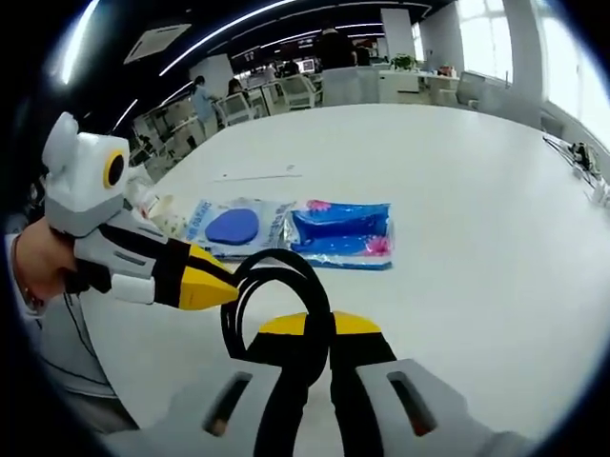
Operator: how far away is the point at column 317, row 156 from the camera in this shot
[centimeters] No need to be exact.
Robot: about 45 centimeters
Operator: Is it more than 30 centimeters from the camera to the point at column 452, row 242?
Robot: no
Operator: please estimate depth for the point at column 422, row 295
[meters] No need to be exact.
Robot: about 0.18 meters
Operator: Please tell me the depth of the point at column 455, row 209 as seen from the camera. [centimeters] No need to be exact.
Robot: about 25 centimeters
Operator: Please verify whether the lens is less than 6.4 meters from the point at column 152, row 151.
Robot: yes
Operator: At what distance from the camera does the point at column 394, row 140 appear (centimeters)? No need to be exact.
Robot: about 45 centimeters
